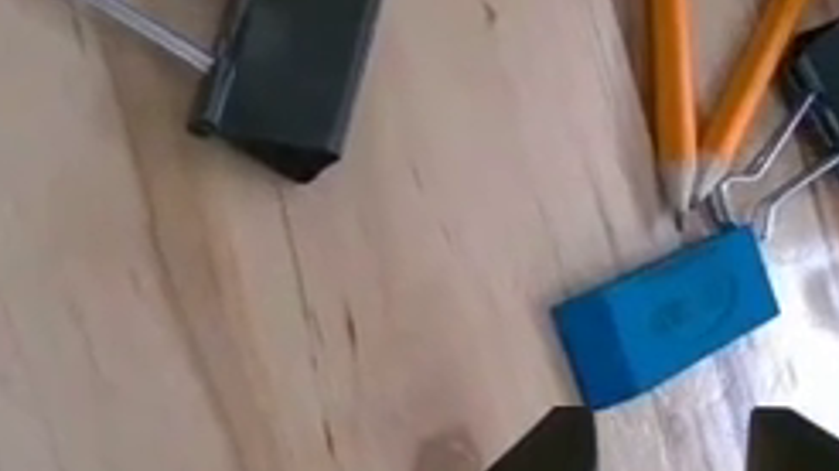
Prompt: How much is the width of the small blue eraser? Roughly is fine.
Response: 2 cm.

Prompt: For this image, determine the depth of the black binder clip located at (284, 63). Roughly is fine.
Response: 15 cm.

